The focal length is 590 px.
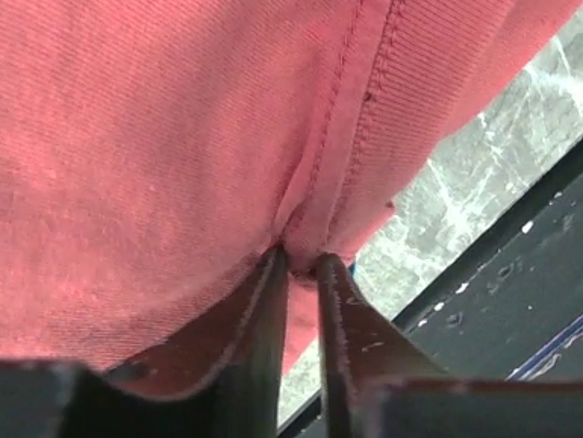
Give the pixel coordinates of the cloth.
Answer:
[71, 53]

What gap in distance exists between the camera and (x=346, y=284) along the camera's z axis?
0.119 m

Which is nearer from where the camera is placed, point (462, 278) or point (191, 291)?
point (191, 291)

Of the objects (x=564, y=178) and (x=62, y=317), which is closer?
(x=62, y=317)

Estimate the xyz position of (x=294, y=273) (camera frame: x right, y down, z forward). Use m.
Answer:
(0.001, 0.015, 0.162)

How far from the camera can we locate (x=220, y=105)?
13.5 cm

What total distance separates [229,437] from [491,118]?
176 millimetres

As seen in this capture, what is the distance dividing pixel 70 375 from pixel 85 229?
11.3cm

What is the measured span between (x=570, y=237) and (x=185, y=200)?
174mm

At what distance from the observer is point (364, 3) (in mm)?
121

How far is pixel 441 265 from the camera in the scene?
0.826ft

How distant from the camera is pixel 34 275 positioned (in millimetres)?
149

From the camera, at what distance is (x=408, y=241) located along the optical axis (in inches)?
9.61

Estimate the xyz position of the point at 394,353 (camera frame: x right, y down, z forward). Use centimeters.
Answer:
(1.5, 1.9, 8.4)

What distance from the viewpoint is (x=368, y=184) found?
14.2cm

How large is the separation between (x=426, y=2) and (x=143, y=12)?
0.184 feet

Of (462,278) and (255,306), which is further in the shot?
(462,278)

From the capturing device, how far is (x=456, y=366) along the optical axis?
0.919ft
